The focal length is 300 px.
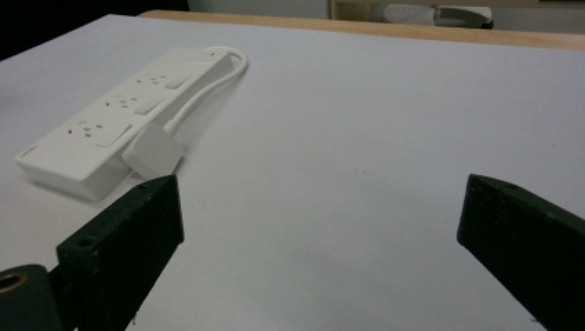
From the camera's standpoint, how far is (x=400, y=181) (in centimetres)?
20.8

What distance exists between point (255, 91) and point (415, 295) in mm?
244

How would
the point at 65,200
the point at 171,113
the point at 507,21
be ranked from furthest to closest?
the point at 507,21, the point at 171,113, the point at 65,200

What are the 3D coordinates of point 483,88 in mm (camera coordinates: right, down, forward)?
(177, -71, 275)

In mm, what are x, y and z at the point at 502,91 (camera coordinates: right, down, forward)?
(190, -66, 268)

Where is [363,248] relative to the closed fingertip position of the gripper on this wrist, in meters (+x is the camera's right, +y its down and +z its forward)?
(0.033, 0.042, 0.063)

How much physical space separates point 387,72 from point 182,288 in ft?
0.906

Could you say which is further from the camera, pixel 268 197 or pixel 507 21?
pixel 507 21

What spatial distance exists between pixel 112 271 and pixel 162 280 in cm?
12.9

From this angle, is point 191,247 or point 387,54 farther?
point 387,54

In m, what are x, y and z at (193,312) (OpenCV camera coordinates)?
(-0.053, 0.079, 0.160)

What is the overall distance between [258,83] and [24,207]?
0.235 m

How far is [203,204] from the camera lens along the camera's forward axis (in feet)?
0.704

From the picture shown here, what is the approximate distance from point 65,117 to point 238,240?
0.911 feet

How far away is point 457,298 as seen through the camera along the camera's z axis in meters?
0.150

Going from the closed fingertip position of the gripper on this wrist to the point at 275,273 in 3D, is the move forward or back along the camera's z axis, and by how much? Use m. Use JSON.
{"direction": "forward", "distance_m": 0.058}

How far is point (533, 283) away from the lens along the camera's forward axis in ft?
0.233

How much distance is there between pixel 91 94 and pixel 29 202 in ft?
0.570

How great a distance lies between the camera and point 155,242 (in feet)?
0.253

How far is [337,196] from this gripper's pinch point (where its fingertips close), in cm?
9.7

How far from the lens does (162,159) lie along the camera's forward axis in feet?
0.755

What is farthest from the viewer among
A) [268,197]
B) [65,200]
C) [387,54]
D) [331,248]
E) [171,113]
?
[387,54]

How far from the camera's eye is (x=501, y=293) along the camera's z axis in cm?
14.9

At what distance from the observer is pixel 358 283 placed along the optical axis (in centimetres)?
16.1

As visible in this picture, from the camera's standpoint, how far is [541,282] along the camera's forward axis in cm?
6.9

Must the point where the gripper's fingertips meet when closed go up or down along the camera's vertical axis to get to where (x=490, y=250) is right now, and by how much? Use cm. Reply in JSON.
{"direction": "down", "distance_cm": 1.7}

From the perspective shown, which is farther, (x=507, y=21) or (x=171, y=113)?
(x=507, y=21)
